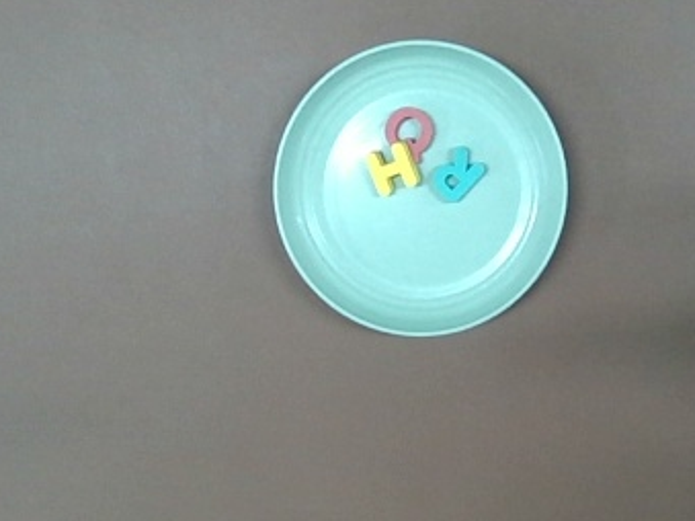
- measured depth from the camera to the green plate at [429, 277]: 57cm
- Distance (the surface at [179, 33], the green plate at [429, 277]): 24cm
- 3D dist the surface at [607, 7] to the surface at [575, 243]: 16cm
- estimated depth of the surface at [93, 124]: 59cm
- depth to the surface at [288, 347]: 59cm
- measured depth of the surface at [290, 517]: 61cm
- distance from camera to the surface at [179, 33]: 57cm
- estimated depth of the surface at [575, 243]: 56cm
